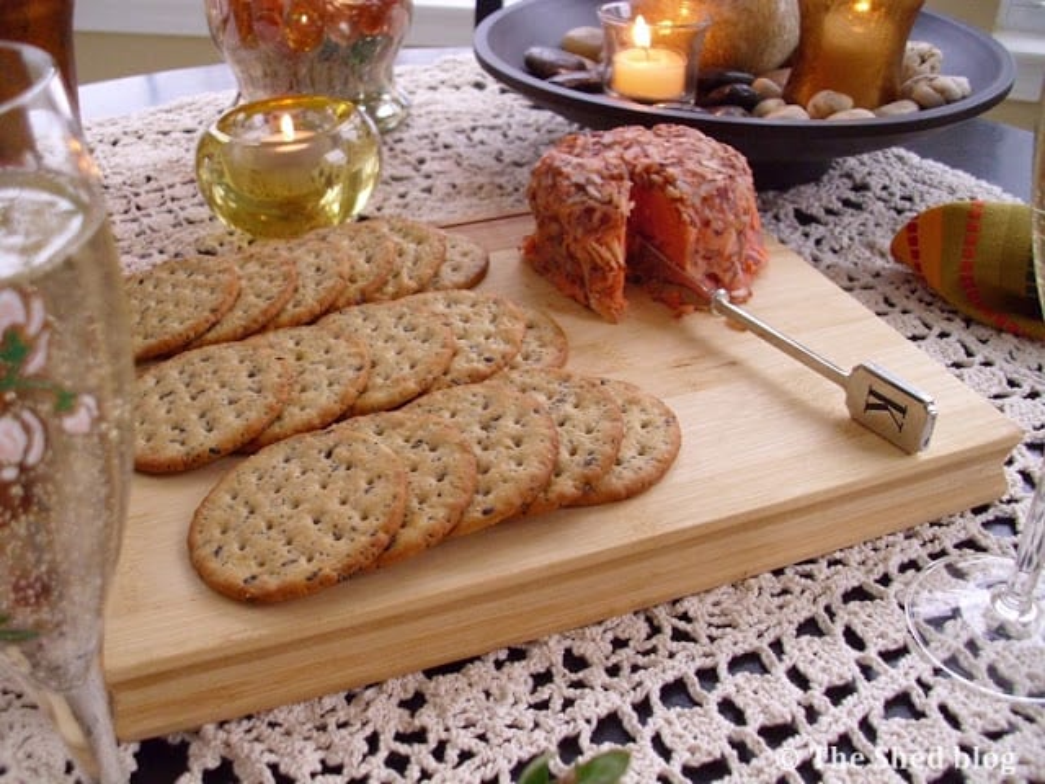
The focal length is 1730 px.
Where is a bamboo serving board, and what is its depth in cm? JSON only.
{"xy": [595, 556], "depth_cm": 52.2}
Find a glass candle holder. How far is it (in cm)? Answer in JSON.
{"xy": [289, 165], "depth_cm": 68.4}
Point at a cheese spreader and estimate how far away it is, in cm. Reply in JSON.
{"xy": [859, 383], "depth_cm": 57.9}
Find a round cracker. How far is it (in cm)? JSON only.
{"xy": [299, 516], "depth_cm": 51.9}
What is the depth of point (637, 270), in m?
0.679
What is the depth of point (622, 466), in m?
0.550
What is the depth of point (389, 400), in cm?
58.0
